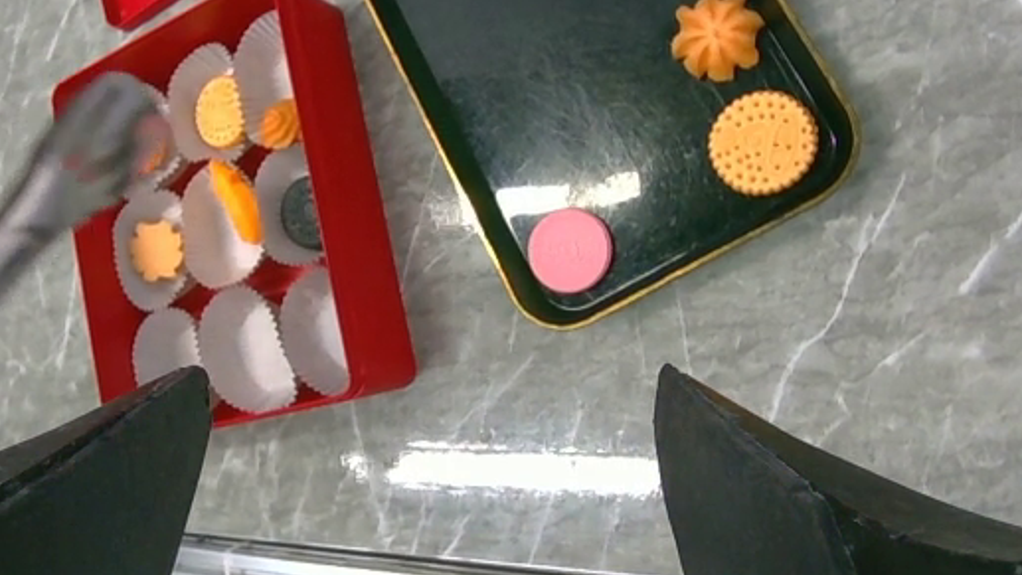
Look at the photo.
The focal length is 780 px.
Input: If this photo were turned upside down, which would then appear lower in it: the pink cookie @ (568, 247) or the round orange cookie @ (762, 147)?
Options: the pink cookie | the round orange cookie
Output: the round orange cookie
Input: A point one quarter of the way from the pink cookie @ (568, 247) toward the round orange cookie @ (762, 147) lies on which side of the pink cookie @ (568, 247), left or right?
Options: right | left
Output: right
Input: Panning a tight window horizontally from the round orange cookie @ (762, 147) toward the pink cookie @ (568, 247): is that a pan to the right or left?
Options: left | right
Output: left
